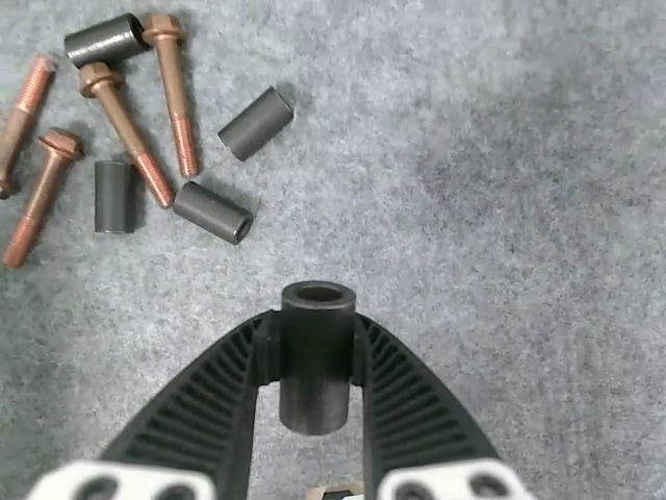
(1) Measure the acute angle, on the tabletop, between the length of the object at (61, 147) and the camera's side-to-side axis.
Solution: about 68 deg
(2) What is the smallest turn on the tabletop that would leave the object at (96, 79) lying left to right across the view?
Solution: about 56 deg
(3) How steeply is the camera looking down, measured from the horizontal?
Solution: about 84 deg
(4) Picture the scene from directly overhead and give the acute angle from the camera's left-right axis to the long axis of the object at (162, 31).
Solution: about 86 deg
